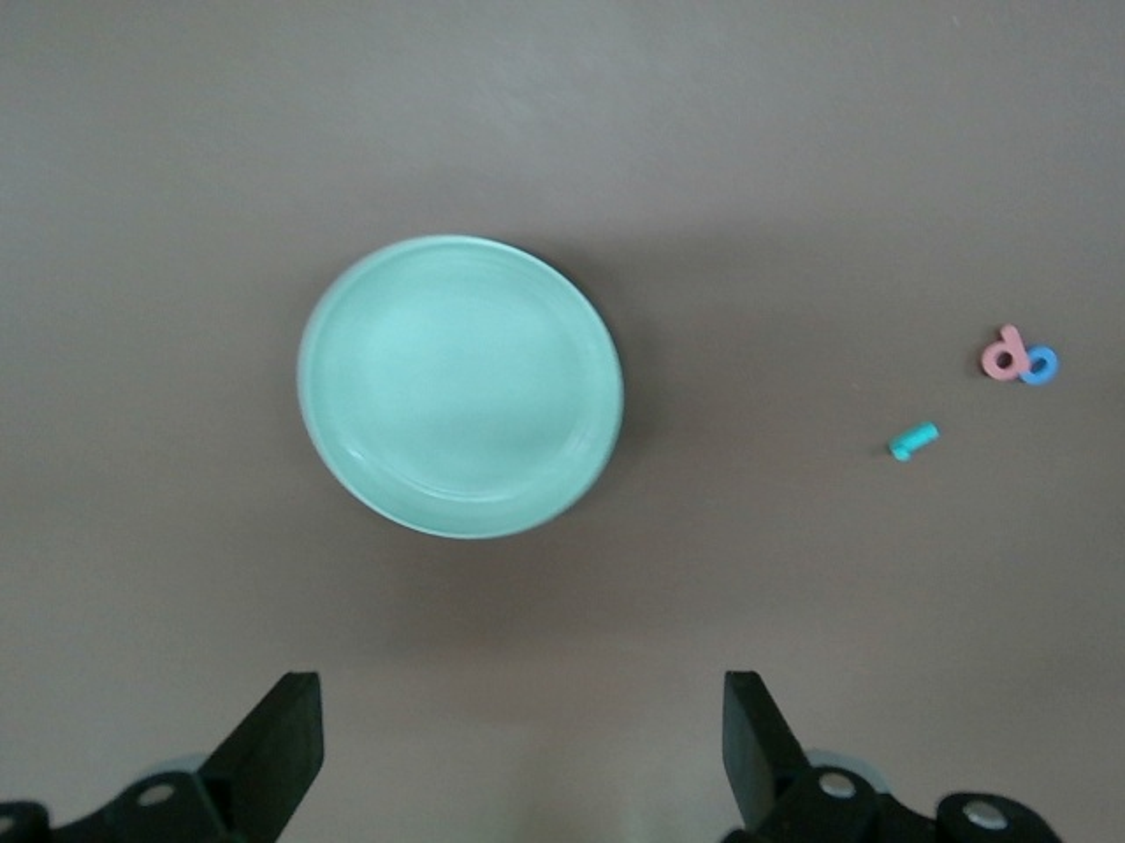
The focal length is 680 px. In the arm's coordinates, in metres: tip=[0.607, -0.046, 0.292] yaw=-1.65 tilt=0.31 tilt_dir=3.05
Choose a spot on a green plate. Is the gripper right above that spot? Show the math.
Green plate: at (461, 389)
Spot straight below the gripper: (550, 349)
Gap right in the picture ≈ -0.059 m
Gap up in the picture ≈ -0.025 m
Picture right, in the arm's axes = (cos(yaw), sin(yaw)) = (cos(-1.65), sin(-1.65)) = (-0.079, -0.997)
Picture up, in the arm's axes = (-sin(yaw), cos(yaw)) = (0.997, -0.079)
Move = gap right * picture right + gap up * picture up = -0.059 * (-0.079, -0.997) + (-0.025) * (0.997, -0.079) = (-0.020, 0.061) m
Target = tip + move = (0.607, -0.046) + (-0.020, 0.061) = (0.587, 0.015) m
Length of the move = sqrt((-0.020)^2 + 0.061^2) = 0.064 m
Lined up (within 0.02 m)? 0.064 >= 0.02, so no
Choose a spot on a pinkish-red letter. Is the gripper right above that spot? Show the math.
Pinkish-red letter: at (1002, 357)
Spot straight below the gripper: (550, 349)
Gap right in the picture ≈ 0.293 m
Gap up in the picture ≈ -0.012 m
Picture right, in the arm's axes = (cos(yaw), sin(yaw)) = (cos(-1.65), sin(-1.65)) = (-0.079, -0.997)
Picture up, in the arm's axes = (-sin(yaw), cos(yaw)) = (0.997, -0.079)
Move = gap right * picture right + gap up * picture up = 0.293 * (-0.079, -0.997) + (-0.012) * (0.997, -0.079) = (-0.035, -0.291) m
Target = tip + move = (0.607, -0.046) + (-0.035, -0.291) = (0.572, -0.337) m
Length of the move = sqrt((-0.035)^2 + (-0.291)^2) = 0.293 m
Lined up (within 0.02 m)? 0.293 >= 0.02, so no
